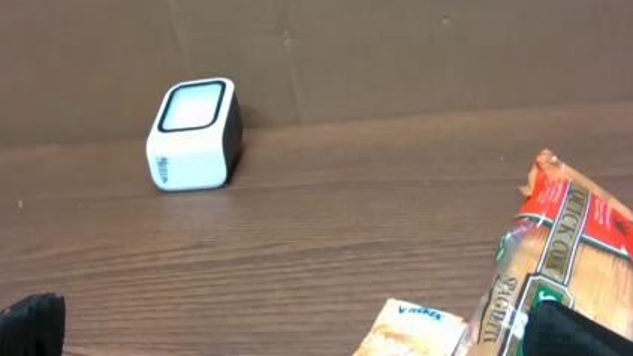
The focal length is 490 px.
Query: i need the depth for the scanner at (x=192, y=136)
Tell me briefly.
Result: It's roughly 517 millimeters from the lens.
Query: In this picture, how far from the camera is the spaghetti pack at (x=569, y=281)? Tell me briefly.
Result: About 289 millimeters from the camera.
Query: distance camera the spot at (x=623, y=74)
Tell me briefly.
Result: 548 millimeters, roughly.
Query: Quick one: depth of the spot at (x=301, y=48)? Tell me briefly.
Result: 604 millimeters from the camera.
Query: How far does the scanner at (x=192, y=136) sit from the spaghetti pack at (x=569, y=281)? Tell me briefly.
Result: 375 millimeters
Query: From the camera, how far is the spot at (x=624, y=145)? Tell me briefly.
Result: Somewhere near 480 millimeters.
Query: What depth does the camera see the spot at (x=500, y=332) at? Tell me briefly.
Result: I'd say 252 millimeters.
